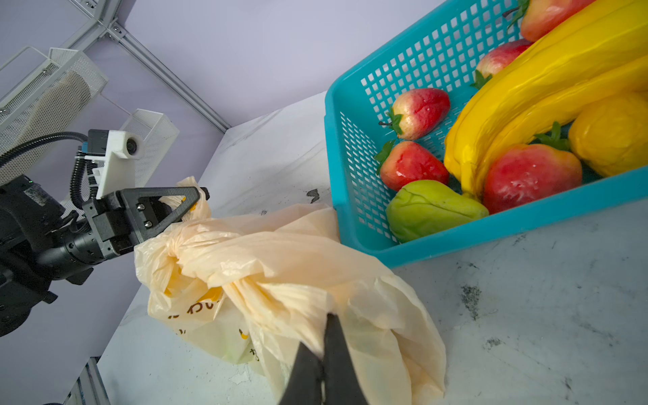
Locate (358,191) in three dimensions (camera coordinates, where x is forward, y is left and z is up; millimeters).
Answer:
(232, -39, 4)

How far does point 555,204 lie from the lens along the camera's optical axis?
4.79 inches

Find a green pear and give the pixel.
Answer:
(434, 206)

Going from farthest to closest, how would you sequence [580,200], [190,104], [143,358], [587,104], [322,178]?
1. [190,104]
2. [143,358]
3. [322,178]
4. [587,104]
5. [580,200]

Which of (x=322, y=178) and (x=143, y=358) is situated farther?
(x=143, y=358)

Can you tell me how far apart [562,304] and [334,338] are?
0.209 metres

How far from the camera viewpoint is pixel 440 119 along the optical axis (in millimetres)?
295

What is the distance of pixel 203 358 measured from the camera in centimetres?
35.7

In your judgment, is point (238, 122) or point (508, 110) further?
point (238, 122)

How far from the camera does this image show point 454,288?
218mm

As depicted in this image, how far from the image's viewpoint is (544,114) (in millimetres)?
207

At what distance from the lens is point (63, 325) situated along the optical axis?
55.2cm

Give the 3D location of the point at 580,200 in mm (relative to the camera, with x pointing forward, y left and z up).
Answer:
(117, -135, -3)

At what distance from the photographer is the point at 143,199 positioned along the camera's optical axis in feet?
0.871

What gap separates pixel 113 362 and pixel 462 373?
0.700 meters

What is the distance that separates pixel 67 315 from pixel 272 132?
658 mm

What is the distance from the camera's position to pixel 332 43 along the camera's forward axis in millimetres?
469

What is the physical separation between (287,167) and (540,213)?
0.412 m
